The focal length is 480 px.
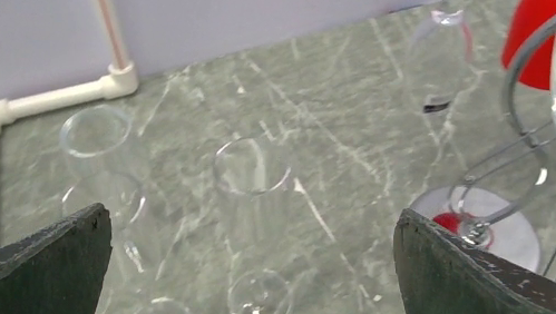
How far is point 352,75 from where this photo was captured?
73.2 cm

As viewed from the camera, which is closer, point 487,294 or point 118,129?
point 487,294

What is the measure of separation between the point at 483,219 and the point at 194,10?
47.3cm

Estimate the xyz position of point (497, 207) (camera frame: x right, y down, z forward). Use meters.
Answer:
(0.248, 0.057, 0.545)

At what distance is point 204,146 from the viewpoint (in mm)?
630

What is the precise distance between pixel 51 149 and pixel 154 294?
0.861ft

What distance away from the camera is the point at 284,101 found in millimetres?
689

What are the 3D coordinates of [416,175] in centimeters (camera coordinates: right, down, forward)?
(17.2, 2.3, 60.0)

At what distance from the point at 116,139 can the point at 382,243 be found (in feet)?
0.99

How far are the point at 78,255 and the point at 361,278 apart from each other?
1.375 feet

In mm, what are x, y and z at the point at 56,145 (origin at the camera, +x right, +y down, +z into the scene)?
(-293, -15, 629)

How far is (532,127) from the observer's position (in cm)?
65.6

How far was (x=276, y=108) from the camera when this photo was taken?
67.9 centimetres

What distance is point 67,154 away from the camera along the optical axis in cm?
38.2

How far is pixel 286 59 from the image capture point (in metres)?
0.76

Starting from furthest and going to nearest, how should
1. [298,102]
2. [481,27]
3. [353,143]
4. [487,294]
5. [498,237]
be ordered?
[481,27], [298,102], [353,143], [498,237], [487,294]

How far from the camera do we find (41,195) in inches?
22.56

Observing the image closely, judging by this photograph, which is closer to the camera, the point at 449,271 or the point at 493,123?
the point at 449,271

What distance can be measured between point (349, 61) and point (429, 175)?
0.24 meters

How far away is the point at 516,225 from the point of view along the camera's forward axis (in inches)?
20.81

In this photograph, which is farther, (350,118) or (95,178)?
(350,118)

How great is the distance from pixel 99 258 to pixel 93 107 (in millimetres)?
588

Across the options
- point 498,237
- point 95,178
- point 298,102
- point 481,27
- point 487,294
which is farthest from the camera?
point 481,27
